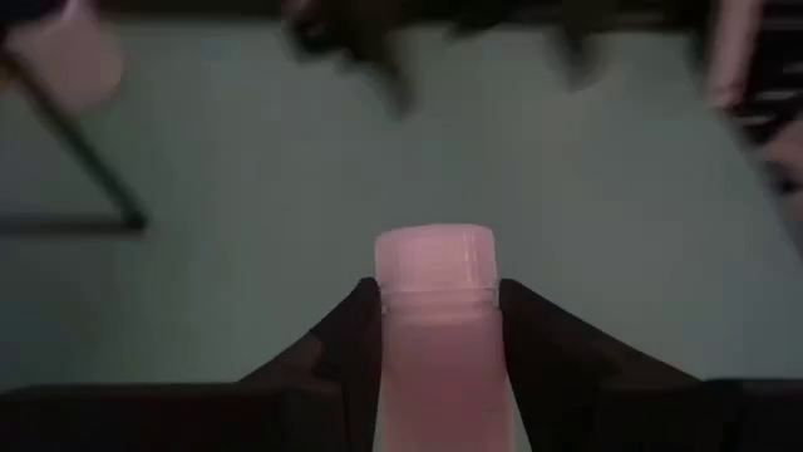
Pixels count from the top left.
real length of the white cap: 30mm
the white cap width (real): 16mm
